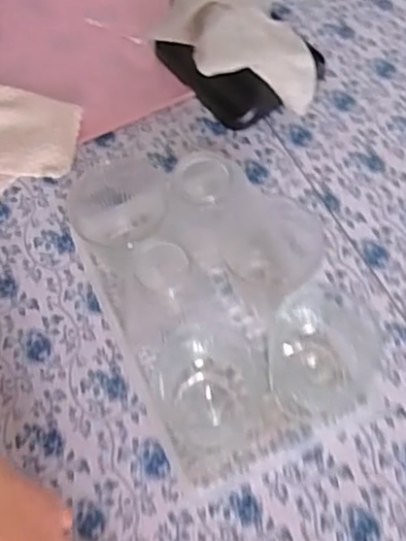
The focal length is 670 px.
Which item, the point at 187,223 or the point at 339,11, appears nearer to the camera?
the point at 187,223

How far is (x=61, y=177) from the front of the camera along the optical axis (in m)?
0.596

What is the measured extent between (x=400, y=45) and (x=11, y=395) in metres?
0.494

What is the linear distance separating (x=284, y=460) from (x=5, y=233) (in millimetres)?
293

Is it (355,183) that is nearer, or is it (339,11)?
(355,183)

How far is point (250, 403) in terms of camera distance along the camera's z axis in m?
0.522

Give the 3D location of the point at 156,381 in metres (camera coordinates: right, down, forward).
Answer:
(-0.036, 0.082, 0.528)

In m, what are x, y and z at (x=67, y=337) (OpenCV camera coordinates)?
(-0.109, 0.051, 0.546)

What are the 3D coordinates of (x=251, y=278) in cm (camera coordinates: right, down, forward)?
(3.9, 0.4, 55.4)

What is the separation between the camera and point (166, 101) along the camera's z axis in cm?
62.9

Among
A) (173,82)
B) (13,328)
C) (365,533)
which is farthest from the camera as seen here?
(173,82)

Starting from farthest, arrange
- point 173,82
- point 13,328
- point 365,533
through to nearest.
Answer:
point 173,82, point 13,328, point 365,533

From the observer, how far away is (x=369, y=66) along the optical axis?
2.134ft

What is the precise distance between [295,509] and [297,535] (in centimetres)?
1.6

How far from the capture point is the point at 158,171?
0.599 metres

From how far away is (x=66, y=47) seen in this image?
25.74 inches

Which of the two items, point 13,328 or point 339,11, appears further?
point 339,11

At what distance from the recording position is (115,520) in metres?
0.495

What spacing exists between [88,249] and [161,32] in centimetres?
21.6

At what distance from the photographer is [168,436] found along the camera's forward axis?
1.687 ft

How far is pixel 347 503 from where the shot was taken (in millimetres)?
499

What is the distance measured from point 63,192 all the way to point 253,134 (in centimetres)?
18.4

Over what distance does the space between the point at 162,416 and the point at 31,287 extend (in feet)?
0.498
